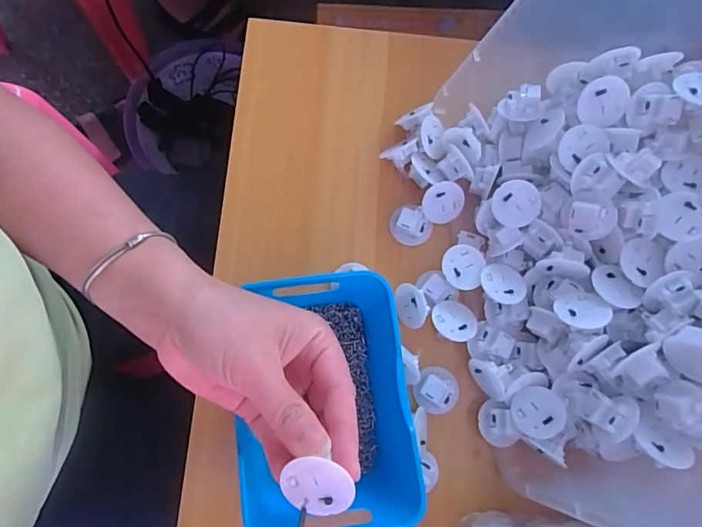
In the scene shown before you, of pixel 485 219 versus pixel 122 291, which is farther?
pixel 485 219

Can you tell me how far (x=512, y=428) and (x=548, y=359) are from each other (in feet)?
0.178

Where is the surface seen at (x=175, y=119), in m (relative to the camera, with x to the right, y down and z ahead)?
(-0.328, -0.266, 0.840)

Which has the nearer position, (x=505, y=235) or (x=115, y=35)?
(x=505, y=235)

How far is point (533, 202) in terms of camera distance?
0.348m

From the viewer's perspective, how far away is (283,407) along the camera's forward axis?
0.215m

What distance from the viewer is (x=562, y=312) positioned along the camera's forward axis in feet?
1.079

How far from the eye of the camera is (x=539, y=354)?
348 millimetres

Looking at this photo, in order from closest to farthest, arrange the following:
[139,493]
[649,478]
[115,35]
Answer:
[649,478]
[139,493]
[115,35]

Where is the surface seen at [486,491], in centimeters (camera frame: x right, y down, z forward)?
(9.6, 16.5, 35.3)

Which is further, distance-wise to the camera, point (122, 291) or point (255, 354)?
point (122, 291)

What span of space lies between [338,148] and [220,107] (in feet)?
1.717

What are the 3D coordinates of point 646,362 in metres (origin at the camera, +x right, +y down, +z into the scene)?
(0.176, 0.060, 0.302)

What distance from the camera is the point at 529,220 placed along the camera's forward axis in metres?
0.351

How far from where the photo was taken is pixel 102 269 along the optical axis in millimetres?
245

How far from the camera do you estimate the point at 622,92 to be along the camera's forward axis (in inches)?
13.16

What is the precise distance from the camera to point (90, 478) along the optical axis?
40.0 centimetres

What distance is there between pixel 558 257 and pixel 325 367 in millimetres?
192

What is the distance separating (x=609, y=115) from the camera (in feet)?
1.113

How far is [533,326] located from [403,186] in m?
0.143

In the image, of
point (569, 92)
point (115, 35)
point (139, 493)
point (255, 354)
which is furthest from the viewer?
point (115, 35)

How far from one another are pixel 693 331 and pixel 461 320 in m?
0.134

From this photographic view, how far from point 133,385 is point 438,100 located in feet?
1.345
